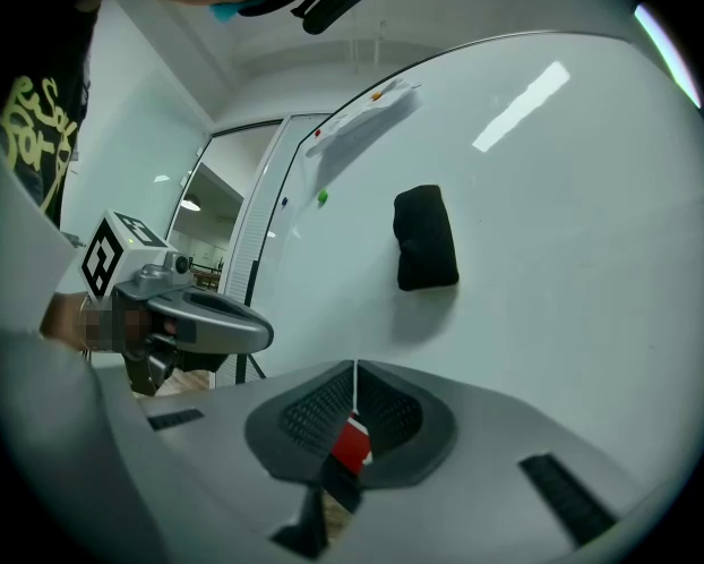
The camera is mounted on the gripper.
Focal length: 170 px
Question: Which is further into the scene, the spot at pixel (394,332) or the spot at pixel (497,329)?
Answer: The spot at pixel (394,332)

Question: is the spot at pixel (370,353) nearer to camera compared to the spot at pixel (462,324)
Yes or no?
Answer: No

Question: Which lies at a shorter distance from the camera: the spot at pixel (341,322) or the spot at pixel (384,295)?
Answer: The spot at pixel (384,295)

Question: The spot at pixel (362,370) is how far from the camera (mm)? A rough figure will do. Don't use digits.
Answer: Ninety-four millimetres

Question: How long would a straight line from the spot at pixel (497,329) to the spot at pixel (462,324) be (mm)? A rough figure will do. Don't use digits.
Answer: Thirty-one millimetres

